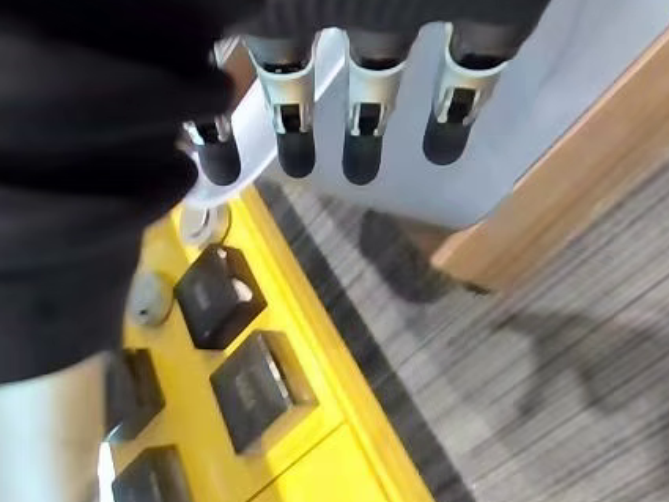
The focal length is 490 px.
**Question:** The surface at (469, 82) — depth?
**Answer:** That's 13.5 cm.

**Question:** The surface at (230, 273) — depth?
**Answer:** That's 55.1 cm.

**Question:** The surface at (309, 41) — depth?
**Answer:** That's 11.1 cm.

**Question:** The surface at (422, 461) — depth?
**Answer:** That's 71.1 cm.

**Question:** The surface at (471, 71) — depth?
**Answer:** That's 12.8 cm.

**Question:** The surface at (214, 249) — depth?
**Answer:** That's 56.6 cm.

